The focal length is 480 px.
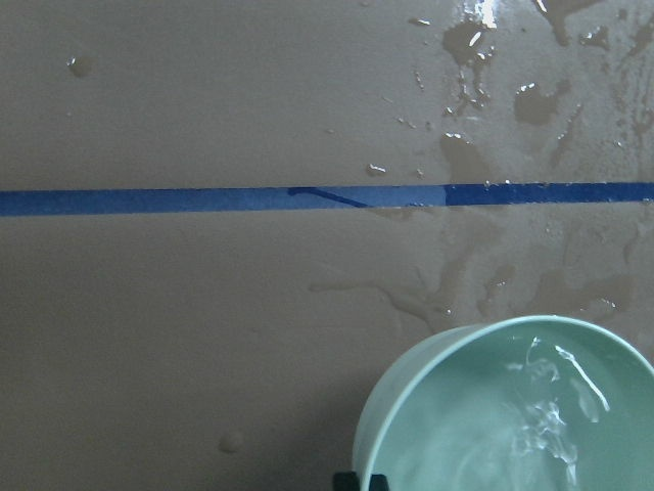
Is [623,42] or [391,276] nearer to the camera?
[391,276]

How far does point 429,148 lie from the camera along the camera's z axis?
0.220 meters

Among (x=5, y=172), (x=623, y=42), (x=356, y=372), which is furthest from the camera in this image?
(x=623, y=42)

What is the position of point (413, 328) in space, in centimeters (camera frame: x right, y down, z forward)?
(4.0, 3.7, 22.0)

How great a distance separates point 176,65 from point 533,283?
0.628 feet

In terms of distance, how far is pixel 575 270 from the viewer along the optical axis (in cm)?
23.8

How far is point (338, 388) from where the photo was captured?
21.2 centimetres

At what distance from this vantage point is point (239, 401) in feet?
0.664

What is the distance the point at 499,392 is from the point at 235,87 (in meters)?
0.169

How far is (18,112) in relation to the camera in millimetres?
182

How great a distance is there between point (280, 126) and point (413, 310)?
102mm

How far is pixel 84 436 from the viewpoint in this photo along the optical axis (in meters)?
0.188

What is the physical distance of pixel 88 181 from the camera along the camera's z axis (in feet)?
0.617

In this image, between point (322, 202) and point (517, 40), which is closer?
point (322, 202)

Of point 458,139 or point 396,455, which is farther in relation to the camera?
point 458,139

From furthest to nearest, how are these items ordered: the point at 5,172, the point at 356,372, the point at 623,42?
the point at 623,42 → the point at 356,372 → the point at 5,172

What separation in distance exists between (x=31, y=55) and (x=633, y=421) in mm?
278

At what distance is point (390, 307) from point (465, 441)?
63mm

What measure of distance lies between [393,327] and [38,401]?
14.9cm

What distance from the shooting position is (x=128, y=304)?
0.192 meters

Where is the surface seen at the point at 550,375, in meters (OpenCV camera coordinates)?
(0.092, 0.053, 0.196)

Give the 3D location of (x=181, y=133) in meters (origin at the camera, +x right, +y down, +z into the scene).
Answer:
(-0.060, -0.047, 0.196)

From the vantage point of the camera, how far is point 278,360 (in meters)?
0.206
